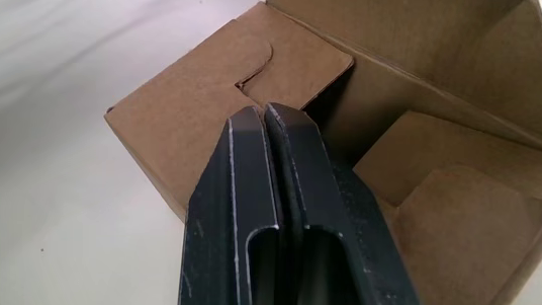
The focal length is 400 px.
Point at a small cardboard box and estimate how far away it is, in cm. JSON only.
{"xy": [442, 34], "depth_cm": 9.1}
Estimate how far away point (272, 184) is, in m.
0.07
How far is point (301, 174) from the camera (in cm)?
6.6
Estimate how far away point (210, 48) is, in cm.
13.2
